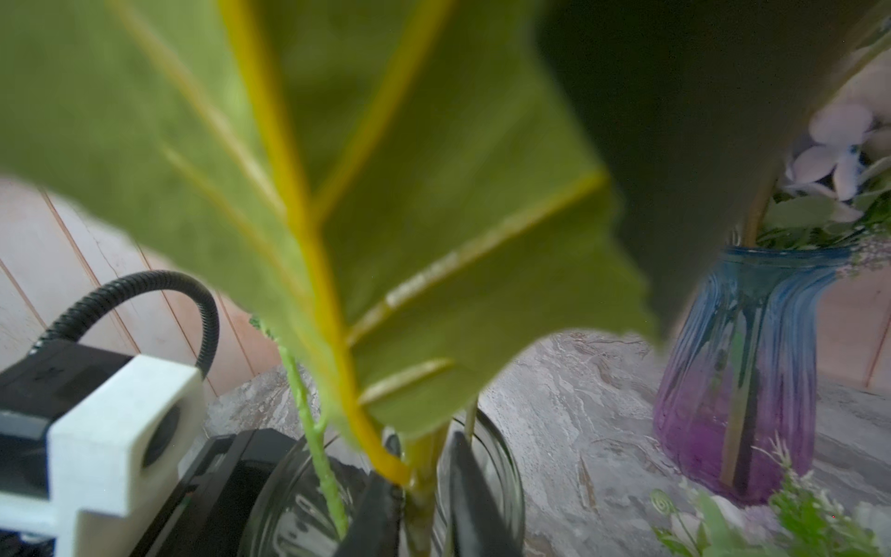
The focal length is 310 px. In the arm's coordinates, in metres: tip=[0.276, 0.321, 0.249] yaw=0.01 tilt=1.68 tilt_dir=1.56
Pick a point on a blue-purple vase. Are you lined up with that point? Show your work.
Blue-purple vase: pixel (743, 386)
Going straight down, the gripper lands: below the image
Offset right in the image: about 0.235 m
Offset up in the image: about 0.145 m
Image right, in the arm's axes = (cos(yaw), sin(yaw)) = (cos(0.01), sin(0.01)) = (1.000, 0.010)
Image up, in the arm's axes = (-sin(yaw), cos(yaw)) = (-0.010, 1.000)
Move = offset right * image right + offset up * image up = 0.235 * (1.000, 0.010) + 0.145 * (-0.010, 1.000) = (0.234, 0.147) m
Target = tip + move = (0.276, 0.321) + (0.234, 0.147) = (0.510, 0.468) m
Distance to move = sqrt(0.234^2 + 0.147^2) = 0.276 m
Lined up (within 0.02 m)? 0.276 >= 0.02, so no
